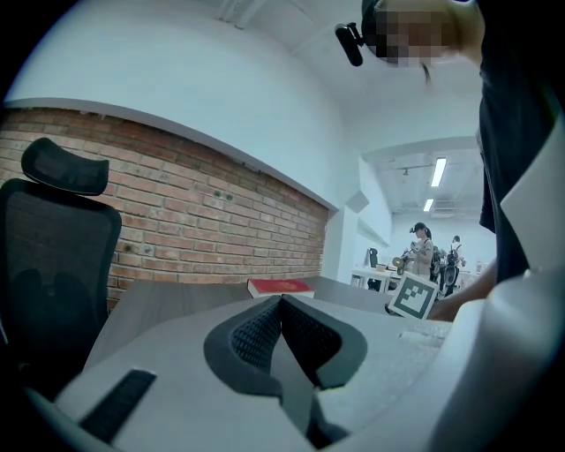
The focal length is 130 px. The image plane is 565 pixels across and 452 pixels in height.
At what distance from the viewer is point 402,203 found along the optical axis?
12.562 ft

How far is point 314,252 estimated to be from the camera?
4.209ft

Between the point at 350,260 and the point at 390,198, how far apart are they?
3953 millimetres

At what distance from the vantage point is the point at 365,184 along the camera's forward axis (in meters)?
1.320

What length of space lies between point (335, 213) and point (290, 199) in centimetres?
60.2

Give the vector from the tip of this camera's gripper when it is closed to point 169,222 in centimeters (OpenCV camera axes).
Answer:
(-55.1, -7.0, 43.1)

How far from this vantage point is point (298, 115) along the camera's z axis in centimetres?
92.7

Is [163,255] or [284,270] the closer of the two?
[163,255]

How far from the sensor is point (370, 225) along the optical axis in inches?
84.89

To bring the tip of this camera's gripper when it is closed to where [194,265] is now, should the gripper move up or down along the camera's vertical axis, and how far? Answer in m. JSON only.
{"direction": "down", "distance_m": 0.152}

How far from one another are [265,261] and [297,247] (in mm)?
328

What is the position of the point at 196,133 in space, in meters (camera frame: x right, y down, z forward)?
(-0.407, -0.445, 0.500)

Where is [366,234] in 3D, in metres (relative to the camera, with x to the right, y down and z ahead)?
(1.813, 0.171, 2.549)

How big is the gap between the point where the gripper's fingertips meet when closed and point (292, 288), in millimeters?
520

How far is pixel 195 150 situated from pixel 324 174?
3.335 feet

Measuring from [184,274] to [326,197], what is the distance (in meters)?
1.191

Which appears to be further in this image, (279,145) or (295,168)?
(295,168)

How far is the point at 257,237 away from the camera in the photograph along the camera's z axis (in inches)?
34.12

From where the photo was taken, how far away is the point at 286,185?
3.384ft

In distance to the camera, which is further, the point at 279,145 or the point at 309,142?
the point at 309,142

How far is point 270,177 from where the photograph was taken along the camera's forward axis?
93.1 centimetres

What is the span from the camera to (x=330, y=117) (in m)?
1.293

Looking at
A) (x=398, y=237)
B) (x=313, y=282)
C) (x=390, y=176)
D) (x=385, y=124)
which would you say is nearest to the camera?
(x=313, y=282)

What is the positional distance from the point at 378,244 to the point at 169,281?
449.3 centimetres

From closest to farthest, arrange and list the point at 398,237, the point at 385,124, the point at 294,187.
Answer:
1. the point at 294,187
2. the point at 385,124
3. the point at 398,237

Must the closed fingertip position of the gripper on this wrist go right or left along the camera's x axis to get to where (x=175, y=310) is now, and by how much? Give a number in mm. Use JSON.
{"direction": "left", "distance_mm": 315}

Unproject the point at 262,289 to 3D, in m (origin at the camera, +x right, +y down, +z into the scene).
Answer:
(-0.075, 0.253, 0.504)
